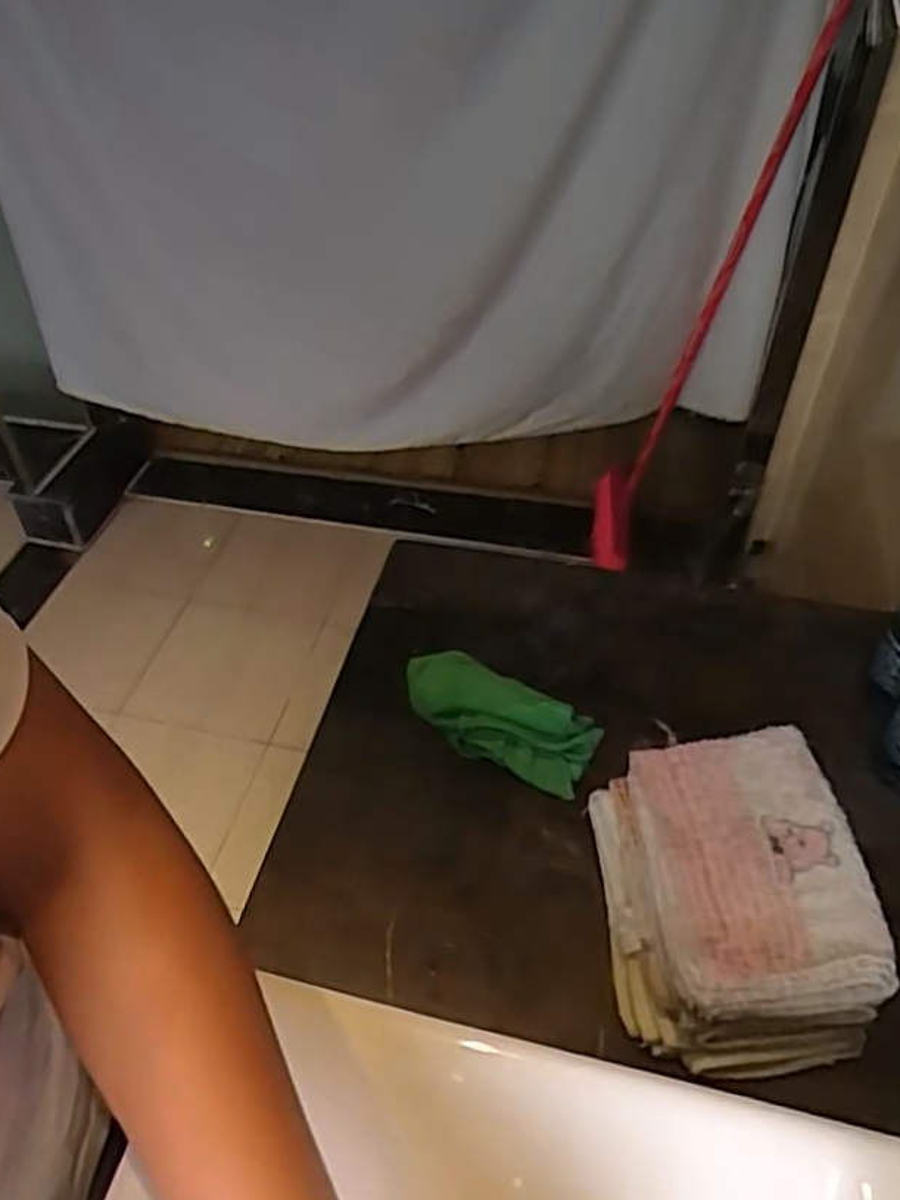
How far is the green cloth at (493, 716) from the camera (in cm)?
68.2
